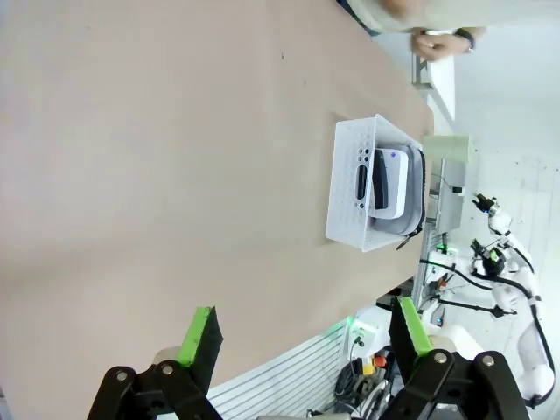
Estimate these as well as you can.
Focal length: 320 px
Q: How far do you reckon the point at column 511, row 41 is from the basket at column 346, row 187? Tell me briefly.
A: The point at column 511, row 41 and the basket at column 346, row 187 are 3198 mm apart.
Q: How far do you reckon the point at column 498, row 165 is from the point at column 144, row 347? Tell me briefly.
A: The point at column 498, row 165 and the point at column 144, row 347 are 4032 mm apart.
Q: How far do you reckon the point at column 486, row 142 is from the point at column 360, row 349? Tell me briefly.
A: The point at column 486, row 142 and the point at column 360, row 349 are 3397 mm apart.
